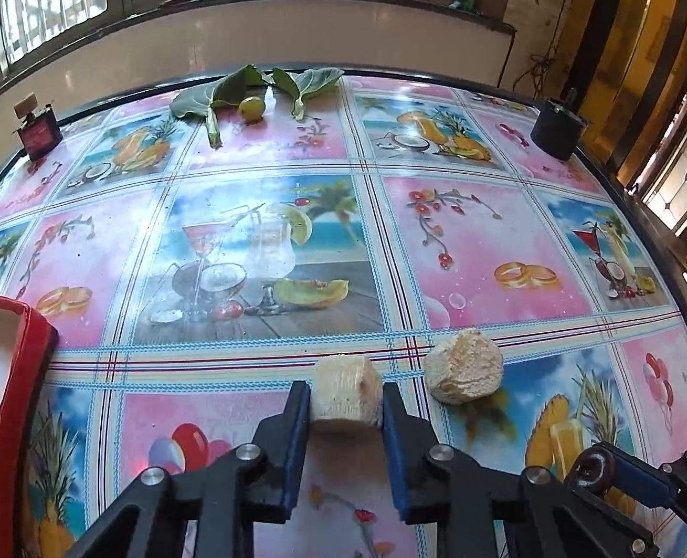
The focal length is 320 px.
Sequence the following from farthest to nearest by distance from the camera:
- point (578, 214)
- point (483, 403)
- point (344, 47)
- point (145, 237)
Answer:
point (344, 47)
point (578, 214)
point (145, 237)
point (483, 403)

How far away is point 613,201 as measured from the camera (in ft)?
0.843

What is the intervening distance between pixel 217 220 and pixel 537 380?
0.193 m

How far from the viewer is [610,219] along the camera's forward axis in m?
0.233

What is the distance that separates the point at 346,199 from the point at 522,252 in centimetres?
11.7

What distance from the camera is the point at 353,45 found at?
844 millimetres

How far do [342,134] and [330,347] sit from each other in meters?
0.184

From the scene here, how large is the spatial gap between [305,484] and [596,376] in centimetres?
16.2

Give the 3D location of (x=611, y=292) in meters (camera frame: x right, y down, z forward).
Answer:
(0.193, 0.004, 0.174)

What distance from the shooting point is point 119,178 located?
20.4cm

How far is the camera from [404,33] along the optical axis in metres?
0.814

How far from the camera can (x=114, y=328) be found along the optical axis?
0.424ft

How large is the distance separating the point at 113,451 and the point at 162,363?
0.046 meters

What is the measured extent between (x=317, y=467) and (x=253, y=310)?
2.92 inches

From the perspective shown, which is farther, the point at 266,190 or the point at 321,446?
the point at 266,190

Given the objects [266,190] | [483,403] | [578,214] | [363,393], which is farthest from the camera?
[578,214]

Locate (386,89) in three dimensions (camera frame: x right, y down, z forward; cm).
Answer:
(4.7, -21.4, 31.7)

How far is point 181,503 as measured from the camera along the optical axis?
57mm

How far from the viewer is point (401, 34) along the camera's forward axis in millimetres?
816

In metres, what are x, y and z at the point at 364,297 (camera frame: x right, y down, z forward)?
(0.010, 0.009, 0.152)

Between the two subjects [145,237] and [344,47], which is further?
[344,47]

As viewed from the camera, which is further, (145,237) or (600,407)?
(145,237)

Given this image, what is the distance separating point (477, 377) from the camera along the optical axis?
0.365 ft
